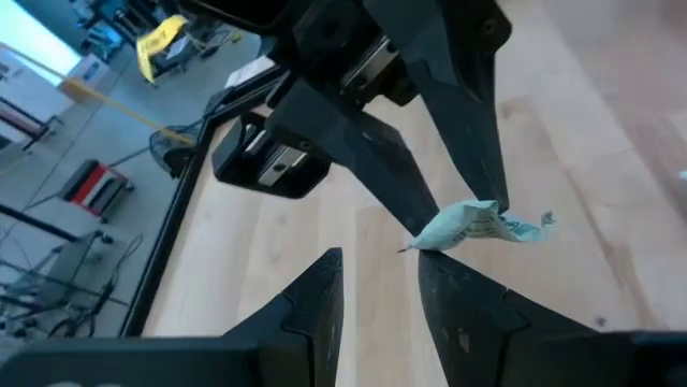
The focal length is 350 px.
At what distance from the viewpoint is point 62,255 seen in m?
2.558

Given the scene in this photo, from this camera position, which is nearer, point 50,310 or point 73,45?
point 50,310

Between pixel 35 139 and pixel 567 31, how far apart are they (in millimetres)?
5041

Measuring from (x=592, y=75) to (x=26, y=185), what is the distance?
4694 millimetres

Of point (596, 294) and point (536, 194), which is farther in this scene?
point (536, 194)

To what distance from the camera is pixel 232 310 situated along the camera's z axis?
369 millimetres

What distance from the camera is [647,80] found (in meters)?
0.280

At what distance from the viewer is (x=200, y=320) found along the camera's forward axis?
15.15 inches

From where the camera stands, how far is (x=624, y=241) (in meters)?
0.224

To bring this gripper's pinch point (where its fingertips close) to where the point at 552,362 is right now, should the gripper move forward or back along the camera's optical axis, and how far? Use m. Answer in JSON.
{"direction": "back", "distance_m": 0.062}

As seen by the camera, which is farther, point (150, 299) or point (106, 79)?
point (106, 79)

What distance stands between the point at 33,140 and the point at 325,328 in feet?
16.718

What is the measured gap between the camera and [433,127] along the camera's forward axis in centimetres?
37.5

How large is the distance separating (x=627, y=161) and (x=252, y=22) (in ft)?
0.894

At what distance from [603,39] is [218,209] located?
1.605 ft

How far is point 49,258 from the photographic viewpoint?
2.647 m

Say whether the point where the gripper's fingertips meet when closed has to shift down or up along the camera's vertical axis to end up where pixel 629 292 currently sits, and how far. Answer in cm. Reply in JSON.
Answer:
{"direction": "down", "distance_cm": 3.8}

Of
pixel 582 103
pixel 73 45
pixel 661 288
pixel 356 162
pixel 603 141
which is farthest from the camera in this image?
pixel 73 45

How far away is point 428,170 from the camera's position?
343 millimetres

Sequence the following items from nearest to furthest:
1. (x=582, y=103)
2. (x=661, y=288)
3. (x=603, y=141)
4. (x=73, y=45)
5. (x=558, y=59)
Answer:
(x=661, y=288), (x=603, y=141), (x=582, y=103), (x=558, y=59), (x=73, y=45)

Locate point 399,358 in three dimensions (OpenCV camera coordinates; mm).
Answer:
(39, 118, 253)

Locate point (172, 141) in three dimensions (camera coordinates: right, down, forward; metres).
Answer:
(-0.343, -0.111, 0.682)

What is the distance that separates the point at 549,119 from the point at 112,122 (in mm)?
4778

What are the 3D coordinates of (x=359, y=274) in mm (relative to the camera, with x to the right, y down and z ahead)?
(11, 69, 314)

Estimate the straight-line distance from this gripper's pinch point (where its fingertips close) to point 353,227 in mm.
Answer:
240

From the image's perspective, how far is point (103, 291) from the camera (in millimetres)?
2208

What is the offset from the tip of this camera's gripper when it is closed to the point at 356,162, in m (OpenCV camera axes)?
(-0.006, -0.032, 0.019)
